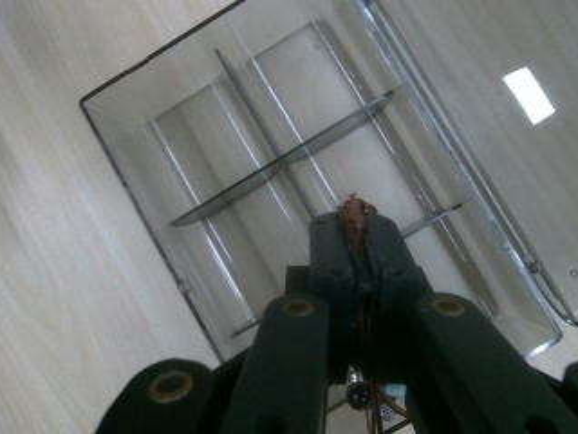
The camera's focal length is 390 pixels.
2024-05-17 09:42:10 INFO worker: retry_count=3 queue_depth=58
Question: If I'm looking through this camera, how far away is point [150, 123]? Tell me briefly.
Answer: The distance between the lens and point [150, 123] is 214 millimetres.

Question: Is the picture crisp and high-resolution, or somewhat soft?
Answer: The picture is somewhat soft, with little fine detail.

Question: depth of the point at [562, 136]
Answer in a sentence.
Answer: The camera sees the point at [562, 136] at a depth of 186 millimetres.

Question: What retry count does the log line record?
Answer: The log line records a retry count of 3.

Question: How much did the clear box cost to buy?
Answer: The photo doesn't show what the box cost, so I can't tell.

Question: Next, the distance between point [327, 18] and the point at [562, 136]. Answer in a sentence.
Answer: The distance separating point [327, 18] and the point at [562, 136] is roughly 133 millimetres.

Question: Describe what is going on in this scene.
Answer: A dark gripper is holding something brown and cord-like over a clear plastic box with crossing dividers. The box sits on a pale surface with a wood-grain look, and its visible compartments look empty.

